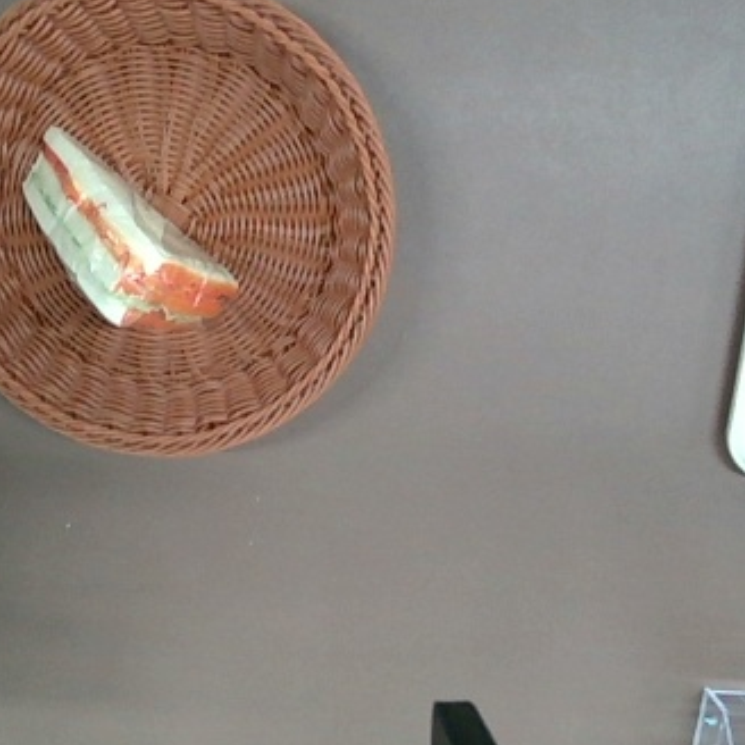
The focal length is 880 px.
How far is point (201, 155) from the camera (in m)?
0.561
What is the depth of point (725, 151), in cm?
57.5
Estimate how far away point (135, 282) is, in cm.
47.4
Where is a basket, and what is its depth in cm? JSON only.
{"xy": [300, 153], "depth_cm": 56.2}
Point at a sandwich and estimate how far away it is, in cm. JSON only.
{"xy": [123, 237], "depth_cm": 48.0}
